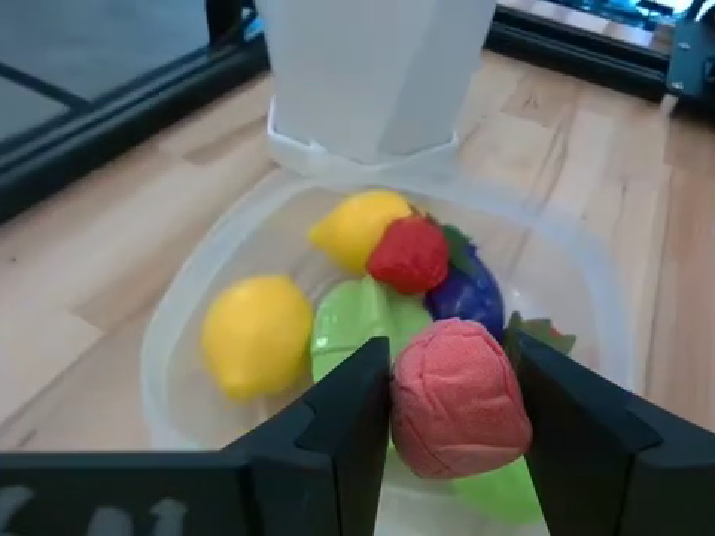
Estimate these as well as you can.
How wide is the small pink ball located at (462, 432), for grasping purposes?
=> Around 2.4 cm.
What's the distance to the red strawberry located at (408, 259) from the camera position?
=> Around 18.6 cm.
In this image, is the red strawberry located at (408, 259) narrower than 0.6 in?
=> No.
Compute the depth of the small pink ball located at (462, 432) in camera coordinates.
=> Around 8.5 cm.
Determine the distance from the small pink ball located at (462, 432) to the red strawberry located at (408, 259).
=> Around 10.6 cm.
